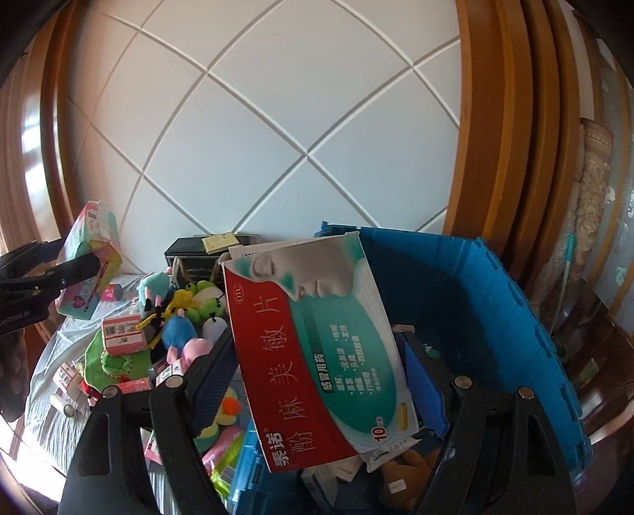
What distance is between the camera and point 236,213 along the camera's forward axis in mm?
764

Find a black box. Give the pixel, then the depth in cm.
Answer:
(190, 254), 70.2 cm

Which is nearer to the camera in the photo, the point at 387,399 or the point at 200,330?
the point at 387,399

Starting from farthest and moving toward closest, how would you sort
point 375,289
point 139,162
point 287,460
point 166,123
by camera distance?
1. point 139,162
2. point 166,123
3. point 375,289
4. point 287,460

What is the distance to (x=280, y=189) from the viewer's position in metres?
0.72

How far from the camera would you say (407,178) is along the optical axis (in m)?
0.67

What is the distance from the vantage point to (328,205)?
74.0cm

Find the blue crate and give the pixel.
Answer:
[527, 317]

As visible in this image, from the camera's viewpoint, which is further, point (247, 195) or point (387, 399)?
point (247, 195)

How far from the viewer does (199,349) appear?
479 millimetres

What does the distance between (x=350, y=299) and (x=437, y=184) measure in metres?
0.73

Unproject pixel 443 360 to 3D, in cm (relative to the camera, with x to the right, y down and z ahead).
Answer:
(34.9, 25.0, 56.8)

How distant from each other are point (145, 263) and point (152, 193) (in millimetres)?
344

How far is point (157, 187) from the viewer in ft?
2.32

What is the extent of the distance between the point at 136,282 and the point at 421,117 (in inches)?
48.84

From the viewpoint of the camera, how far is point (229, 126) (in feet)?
1.99

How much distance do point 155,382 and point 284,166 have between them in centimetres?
68.4

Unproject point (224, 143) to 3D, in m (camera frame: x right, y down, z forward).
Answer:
(-0.280, -0.382, 0.634)

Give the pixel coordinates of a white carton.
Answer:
(321,479)

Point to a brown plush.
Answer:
(408, 472)

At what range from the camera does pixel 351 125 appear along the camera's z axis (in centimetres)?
60.0
